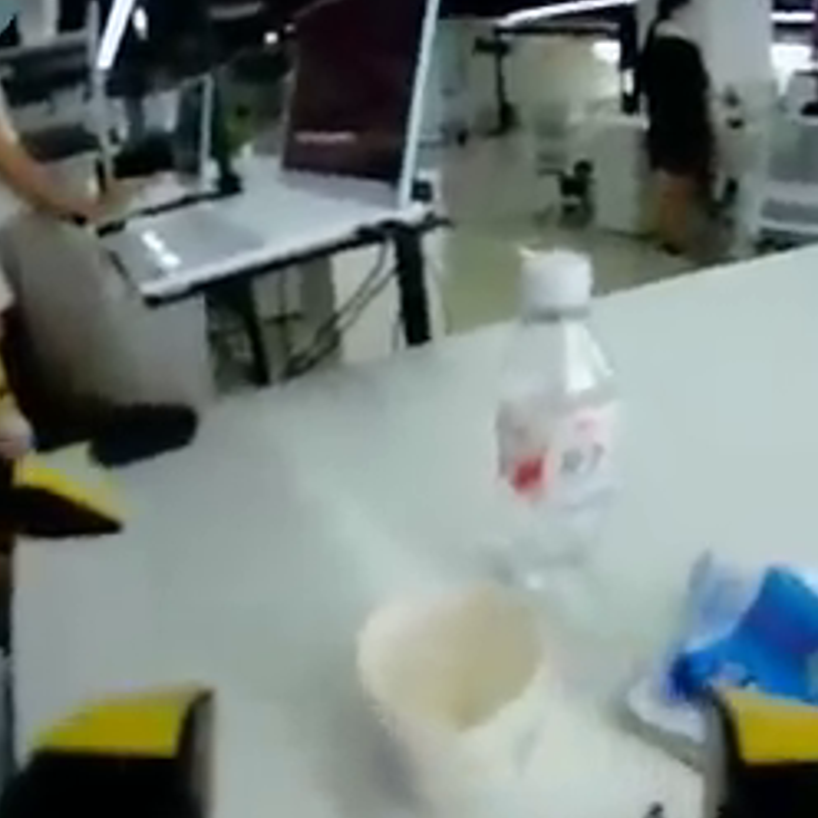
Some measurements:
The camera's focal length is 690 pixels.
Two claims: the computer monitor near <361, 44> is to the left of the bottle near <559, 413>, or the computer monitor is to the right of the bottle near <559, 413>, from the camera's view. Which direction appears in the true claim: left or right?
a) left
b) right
a)
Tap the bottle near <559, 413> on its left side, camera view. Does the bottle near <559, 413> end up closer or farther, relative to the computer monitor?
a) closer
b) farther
b)
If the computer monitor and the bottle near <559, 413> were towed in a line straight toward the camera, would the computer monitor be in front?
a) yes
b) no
b)
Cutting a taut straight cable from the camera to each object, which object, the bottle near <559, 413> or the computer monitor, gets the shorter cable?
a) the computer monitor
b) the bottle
b)
